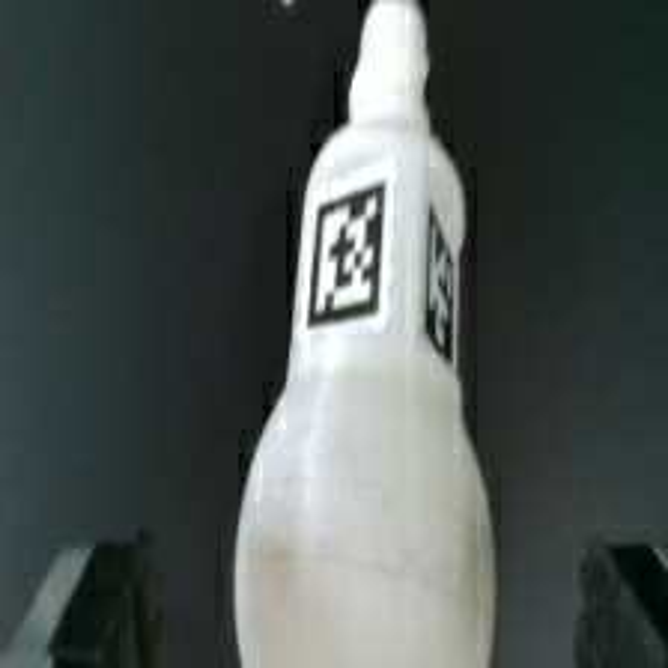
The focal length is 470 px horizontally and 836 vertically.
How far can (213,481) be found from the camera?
0.144 m

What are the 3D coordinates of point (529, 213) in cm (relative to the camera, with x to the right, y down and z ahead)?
(6.6, -2.2, 16.3)

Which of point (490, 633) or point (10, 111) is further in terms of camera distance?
point (10, 111)

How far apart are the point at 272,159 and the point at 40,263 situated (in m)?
0.075

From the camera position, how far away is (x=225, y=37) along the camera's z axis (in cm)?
16.2

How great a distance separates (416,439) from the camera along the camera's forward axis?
95 millimetres

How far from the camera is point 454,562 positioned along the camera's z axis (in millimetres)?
91

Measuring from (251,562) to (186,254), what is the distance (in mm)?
76

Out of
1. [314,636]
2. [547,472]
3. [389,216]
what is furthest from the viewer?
[547,472]

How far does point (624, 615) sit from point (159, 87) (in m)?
0.152

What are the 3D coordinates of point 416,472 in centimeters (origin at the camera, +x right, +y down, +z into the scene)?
(1.5, 1.6, 9.2)

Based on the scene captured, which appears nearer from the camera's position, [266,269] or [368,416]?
[368,416]

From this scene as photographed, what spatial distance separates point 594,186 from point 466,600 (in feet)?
0.375

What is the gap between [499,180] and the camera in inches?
6.44

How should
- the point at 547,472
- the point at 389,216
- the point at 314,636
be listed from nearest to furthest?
the point at 314,636
the point at 389,216
the point at 547,472

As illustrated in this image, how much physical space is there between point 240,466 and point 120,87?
0.082 metres

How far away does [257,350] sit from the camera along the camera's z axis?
0.493 feet

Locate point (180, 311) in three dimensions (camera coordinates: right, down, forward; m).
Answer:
(-0.050, -0.003, 0.150)

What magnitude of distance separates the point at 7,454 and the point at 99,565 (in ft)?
0.293

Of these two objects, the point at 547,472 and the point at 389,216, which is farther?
the point at 547,472

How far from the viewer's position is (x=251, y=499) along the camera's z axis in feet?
0.331

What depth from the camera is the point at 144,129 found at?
0.156 metres

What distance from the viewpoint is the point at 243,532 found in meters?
0.101
